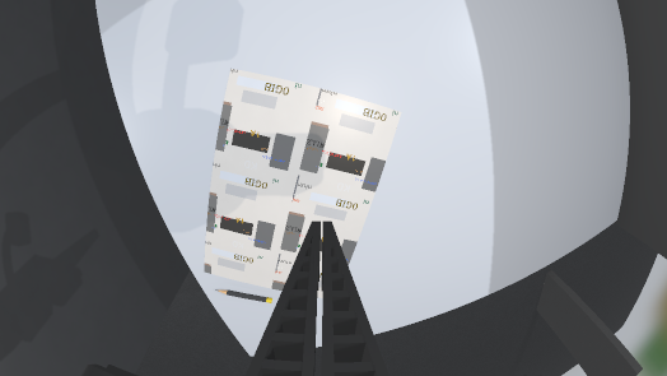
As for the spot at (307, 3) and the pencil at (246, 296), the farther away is the pencil at (246, 296).
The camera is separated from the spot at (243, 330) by 432mm.
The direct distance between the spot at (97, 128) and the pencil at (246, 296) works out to 614mm.
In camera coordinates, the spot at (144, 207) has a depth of 695mm.
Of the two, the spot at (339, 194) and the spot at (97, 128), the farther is the spot at (97, 128).
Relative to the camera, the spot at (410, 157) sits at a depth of 341mm.
